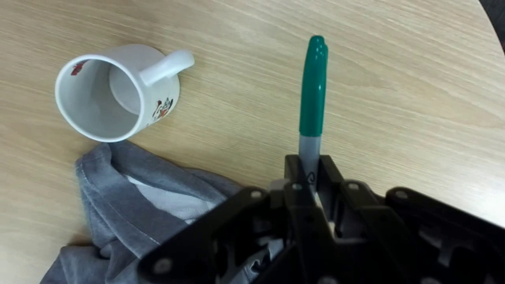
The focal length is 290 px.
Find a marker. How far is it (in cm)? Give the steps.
Pixel: (316, 59)
Edges: (300, 113), (323, 115)
Apparent size = √((323 - 300)² + (115 - 113)²) = 23 px
True size ≈ 1.2 cm
Distance from the camera = focal length × true size / apparent size = 290 × 1.2 / 23 = 15.1 cm
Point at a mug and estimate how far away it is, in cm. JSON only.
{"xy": [116, 88], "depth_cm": 37.3}
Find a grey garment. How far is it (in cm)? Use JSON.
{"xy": [130, 225], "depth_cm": 41.5}
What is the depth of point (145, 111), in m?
0.28
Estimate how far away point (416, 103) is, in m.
0.36
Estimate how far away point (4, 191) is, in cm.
45.8
